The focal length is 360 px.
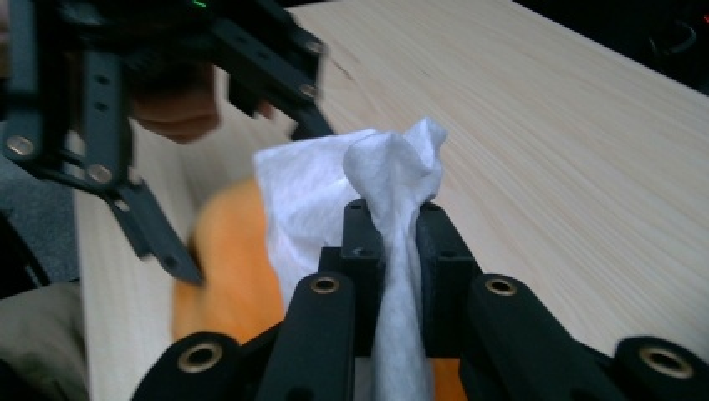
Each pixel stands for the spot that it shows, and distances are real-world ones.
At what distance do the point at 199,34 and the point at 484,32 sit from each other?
432 mm

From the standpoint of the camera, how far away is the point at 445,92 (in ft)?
1.231

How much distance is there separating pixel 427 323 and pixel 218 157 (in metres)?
0.262

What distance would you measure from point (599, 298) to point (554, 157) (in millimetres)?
133

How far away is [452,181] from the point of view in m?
0.291

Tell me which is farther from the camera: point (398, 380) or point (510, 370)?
point (398, 380)

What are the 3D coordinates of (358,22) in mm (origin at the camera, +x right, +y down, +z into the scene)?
(6, -236, 481)

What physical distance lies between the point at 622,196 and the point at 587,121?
0.328ft

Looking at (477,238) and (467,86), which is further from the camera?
(467,86)

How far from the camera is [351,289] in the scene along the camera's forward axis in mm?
67

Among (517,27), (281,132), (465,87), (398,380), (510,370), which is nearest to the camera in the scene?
(510,370)

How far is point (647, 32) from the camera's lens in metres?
1.360

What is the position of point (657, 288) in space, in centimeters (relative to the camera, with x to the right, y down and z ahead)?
(19.7, 5.7, 23.3)

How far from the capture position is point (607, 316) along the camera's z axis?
21.9 centimetres

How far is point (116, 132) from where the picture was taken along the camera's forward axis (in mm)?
122

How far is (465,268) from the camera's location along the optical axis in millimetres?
72

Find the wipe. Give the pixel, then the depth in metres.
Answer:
(393, 192), 0.094 metres

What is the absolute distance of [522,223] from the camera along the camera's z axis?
0.265 meters
